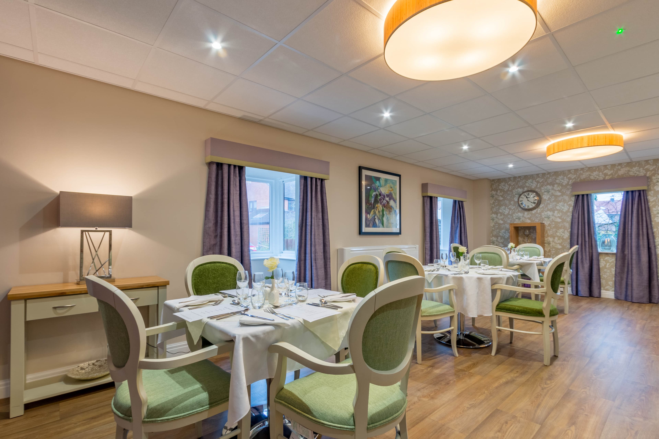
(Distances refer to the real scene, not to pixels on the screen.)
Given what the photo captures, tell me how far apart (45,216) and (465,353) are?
4.13 meters

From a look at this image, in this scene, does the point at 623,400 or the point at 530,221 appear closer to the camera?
the point at 623,400

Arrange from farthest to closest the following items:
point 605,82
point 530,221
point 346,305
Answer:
point 530,221
point 605,82
point 346,305

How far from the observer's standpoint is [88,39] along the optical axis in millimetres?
2318

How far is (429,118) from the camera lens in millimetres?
3871

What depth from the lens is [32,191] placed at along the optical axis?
2648 millimetres

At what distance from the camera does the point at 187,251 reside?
11.4ft

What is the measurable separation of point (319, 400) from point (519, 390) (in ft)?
6.59

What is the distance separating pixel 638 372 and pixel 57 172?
5445mm

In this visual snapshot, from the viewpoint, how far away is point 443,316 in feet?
10.6

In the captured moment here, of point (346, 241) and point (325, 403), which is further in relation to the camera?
point (346, 241)

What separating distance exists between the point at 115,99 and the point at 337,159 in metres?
2.97

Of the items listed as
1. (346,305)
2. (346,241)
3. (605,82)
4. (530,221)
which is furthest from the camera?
(530,221)

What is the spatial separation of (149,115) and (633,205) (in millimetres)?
8233

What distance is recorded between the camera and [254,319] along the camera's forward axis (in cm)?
170

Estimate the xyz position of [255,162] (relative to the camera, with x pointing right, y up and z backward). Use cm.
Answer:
(-90, 69, -392)

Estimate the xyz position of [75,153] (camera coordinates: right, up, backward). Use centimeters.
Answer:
(-225, 59, -284)

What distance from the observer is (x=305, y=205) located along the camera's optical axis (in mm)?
4578

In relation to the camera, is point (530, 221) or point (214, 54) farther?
point (530, 221)

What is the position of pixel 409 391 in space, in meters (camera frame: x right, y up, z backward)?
(0.64, -1.37, -2.54)

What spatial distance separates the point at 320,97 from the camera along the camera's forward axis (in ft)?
10.8

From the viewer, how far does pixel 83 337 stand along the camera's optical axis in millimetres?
2846

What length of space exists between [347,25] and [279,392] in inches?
89.0
